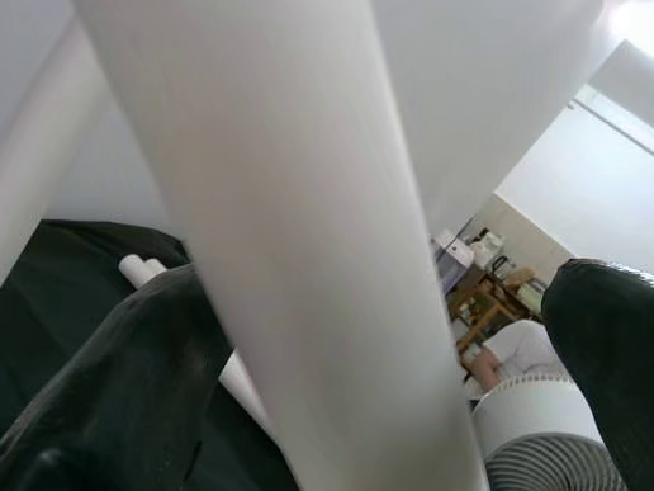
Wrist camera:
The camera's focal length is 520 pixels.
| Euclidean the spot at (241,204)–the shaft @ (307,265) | 1.1 cm |
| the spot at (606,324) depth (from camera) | 7.8 cm |
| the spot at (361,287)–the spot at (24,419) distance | 4.4 cm |
